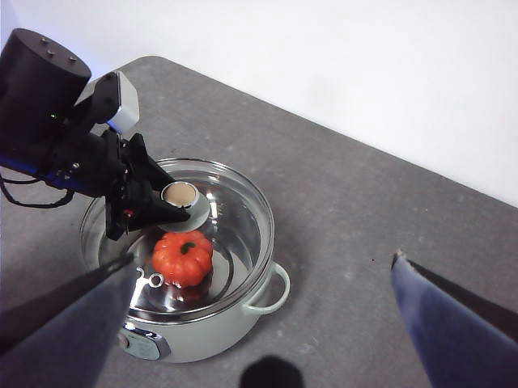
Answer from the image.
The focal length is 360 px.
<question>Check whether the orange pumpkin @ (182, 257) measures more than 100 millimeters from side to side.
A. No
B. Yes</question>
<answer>A</answer>
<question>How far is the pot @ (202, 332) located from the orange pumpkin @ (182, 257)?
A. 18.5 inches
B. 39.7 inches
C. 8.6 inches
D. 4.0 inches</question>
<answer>D</answer>
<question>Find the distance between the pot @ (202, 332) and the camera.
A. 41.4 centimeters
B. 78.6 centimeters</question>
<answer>A</answer>
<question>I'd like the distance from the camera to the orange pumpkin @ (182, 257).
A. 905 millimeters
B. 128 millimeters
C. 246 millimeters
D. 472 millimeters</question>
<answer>D</answer>
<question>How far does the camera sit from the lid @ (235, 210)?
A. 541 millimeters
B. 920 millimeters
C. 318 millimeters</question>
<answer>A</answer>
